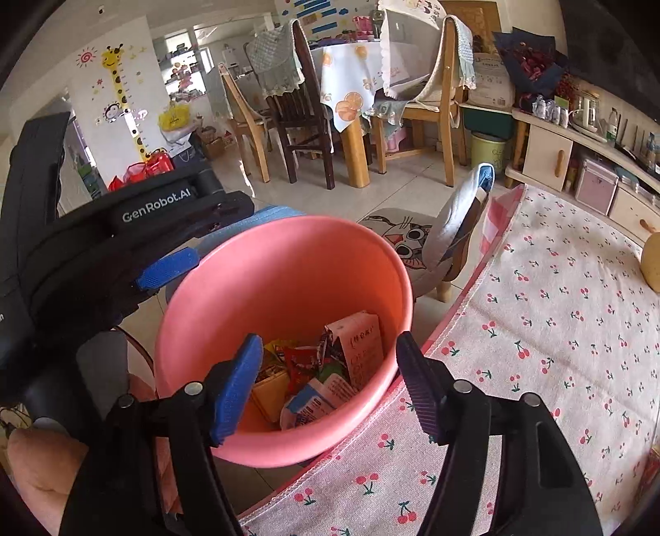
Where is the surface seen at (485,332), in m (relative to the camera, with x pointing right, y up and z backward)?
(0.128, -0.049, -0.179)

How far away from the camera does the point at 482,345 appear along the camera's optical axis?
0.564 feet

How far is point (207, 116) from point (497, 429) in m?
3.538

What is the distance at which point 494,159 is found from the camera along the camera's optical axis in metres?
1.079

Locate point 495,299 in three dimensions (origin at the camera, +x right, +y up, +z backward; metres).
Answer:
(0.148, -0.024, -0.195)

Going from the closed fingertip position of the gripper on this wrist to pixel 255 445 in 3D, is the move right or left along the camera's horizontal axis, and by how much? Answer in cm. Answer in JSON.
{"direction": "left", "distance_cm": 4.0}

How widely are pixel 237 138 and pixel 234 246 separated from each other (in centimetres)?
178.6

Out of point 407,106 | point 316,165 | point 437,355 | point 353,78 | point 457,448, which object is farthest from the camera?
point 316,165

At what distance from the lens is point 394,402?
0.521ft

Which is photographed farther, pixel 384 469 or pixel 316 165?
pixel 316 165

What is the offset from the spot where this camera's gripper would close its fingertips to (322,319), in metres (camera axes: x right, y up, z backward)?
(-0.013, -0.024, -0.199)

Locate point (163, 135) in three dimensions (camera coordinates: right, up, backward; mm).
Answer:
(-1917, 1569, -2106)

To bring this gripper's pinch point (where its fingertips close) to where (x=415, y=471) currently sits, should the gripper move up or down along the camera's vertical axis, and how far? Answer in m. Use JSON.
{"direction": "down", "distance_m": 0.092}

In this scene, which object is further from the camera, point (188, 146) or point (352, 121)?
point (188, 146)

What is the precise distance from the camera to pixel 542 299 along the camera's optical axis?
0.602 feet

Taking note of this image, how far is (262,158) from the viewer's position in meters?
1.522

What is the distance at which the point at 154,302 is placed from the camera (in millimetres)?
1042

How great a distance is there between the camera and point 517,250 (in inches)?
9.14

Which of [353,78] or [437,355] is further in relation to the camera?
[353,78]

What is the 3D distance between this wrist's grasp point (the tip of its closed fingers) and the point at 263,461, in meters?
0.077

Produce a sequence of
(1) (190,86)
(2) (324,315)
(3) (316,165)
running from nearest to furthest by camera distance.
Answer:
1. (2) (324,315)
2. (3) (316,165)
3. (1) (190,86)

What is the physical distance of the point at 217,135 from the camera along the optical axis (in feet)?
8.750

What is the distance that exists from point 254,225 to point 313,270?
129 mm

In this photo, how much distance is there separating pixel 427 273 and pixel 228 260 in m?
0.347

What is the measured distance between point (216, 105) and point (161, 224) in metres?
1.778

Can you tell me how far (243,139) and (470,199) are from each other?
1.843m

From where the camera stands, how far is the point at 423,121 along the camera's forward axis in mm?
1453
